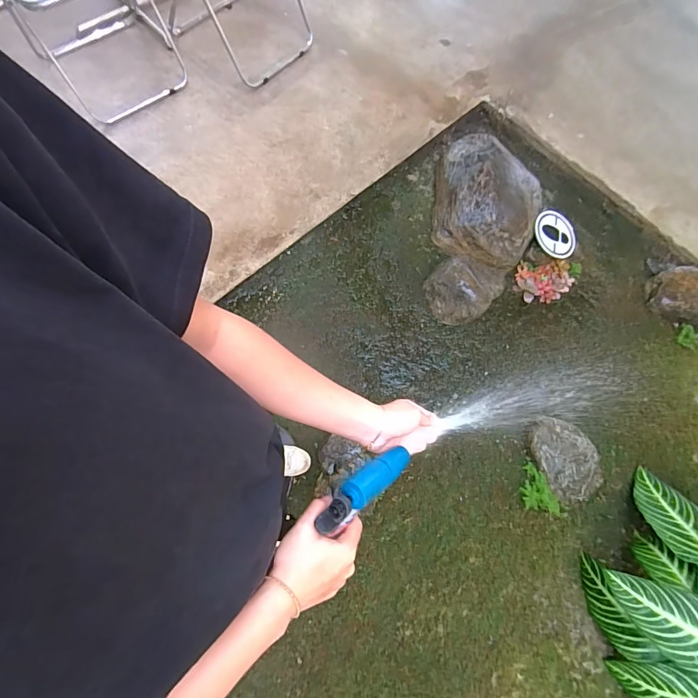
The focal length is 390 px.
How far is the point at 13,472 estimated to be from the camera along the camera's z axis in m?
0.143

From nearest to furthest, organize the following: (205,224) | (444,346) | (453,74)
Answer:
(205,224)
(444,346)
(453,74)

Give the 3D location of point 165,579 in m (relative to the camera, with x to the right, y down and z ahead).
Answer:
(-0.107, 0.135, 0.228)

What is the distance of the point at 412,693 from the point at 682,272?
4.970 feet

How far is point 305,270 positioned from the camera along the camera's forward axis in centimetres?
140.7

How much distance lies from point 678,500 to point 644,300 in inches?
26.48

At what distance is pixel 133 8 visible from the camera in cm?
155.2

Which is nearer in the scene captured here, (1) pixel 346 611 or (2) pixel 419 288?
(1) pixel 346 611

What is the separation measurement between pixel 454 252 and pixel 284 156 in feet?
2.492

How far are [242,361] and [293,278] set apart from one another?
3.575ft

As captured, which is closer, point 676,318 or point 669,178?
point 676,318

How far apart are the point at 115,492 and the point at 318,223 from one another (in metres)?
1.378

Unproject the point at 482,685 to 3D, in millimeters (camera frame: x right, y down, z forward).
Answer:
(291, 733, 850)

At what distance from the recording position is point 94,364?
170mm

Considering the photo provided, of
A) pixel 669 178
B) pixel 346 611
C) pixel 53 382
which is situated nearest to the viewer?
pixel 53 382

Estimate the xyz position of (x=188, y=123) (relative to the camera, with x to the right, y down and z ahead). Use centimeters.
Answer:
(-61.6, -86.6, 149.9)

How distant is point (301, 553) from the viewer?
14.19 inches

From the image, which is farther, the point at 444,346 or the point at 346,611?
the point at 444,346

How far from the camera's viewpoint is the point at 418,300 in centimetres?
135.7

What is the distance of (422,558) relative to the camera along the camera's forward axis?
103.1 centimetres

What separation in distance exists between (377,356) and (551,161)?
111.2 centimetres

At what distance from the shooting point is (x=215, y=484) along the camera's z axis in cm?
25.9

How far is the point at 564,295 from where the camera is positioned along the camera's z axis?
1371 mm
